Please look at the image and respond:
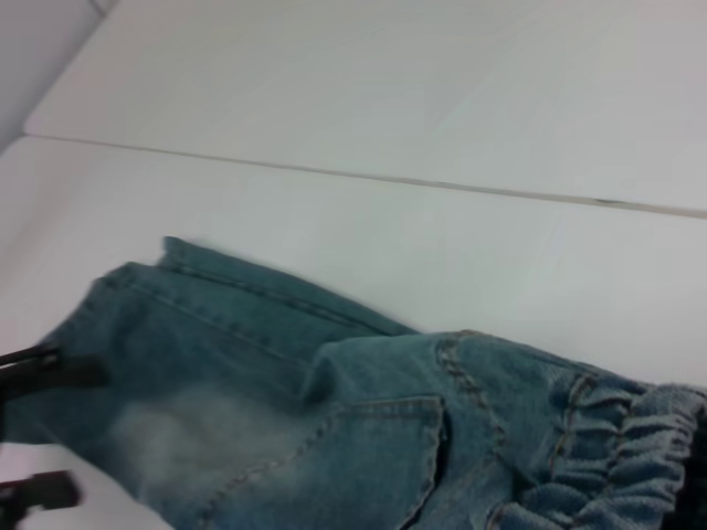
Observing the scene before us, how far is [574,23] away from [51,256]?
0.497 meters

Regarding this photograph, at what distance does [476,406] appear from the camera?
341 mm

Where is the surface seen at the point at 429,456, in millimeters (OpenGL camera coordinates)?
(36, -98, -346)

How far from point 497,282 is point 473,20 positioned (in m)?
0.256

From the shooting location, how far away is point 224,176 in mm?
582

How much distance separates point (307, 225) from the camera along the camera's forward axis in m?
0.502

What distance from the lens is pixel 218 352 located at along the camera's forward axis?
1.507 feet

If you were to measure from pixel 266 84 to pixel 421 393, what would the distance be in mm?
380

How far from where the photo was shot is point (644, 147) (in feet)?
1.339

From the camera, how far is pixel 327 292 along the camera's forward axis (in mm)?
449

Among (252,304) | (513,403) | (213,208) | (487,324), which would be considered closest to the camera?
(513,403)

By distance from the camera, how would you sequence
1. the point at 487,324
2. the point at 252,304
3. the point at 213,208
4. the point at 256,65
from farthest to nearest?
1. the point at 256,65
2. the point at 213,208
3. the point at 252,304
4. the point at 487,324

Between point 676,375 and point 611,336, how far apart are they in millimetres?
37

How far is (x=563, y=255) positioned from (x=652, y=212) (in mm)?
53

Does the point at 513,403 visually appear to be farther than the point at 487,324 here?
No

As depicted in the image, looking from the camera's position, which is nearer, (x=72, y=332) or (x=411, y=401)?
(x=411, y=401)

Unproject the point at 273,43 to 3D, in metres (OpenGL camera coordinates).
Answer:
(-0.086, 0.221, -0.664)

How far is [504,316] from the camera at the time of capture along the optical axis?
38.7cm

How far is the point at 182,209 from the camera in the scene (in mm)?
583

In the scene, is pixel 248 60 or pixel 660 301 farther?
pixel 248 60

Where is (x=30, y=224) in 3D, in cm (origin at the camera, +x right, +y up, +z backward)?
(-33.2, 4.3, -68.1)

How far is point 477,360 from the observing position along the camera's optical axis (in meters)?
0.351

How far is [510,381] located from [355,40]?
15.09 inches
